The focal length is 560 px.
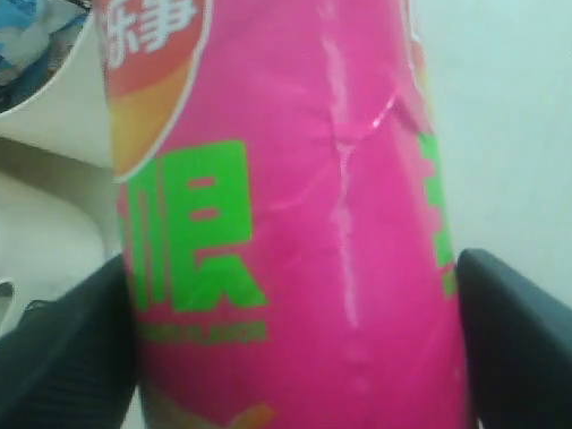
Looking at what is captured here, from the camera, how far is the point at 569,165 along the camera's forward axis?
33.0 cm

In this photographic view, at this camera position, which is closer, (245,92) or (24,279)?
(245,92)

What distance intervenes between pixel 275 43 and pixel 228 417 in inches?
1.92

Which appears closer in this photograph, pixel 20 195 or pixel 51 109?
pixel 51 109

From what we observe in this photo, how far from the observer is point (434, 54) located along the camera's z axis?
35.9 centimetres

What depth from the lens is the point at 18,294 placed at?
0.289m

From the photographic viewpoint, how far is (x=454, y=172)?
0.344 m

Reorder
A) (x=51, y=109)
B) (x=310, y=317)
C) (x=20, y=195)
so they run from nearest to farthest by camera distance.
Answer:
(x=310, y=317) → (x=51, y=109) → (x=20, y=195)

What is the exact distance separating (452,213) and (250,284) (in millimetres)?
284

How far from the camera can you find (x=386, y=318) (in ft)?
0.257

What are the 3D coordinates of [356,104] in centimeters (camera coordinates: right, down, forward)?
(1.0, -1.6, 8.0)

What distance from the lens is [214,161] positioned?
0.078 metres

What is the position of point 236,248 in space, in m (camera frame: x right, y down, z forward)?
(-0.007, 0.005, 0.077)

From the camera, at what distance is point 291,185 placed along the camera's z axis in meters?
0.076

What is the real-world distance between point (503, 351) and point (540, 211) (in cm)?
26.7

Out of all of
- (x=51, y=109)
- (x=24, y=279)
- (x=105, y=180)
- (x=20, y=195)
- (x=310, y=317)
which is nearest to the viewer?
(x=310, y=317)

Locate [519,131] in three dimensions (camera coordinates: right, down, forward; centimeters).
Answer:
(14.4, -5.1, 34.0)

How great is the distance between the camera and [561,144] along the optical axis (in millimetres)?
334

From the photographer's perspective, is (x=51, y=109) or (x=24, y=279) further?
(x=24, y=279)

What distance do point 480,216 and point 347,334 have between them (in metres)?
0.283

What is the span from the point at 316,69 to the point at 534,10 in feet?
1.093

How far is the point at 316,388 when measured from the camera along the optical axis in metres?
0.075
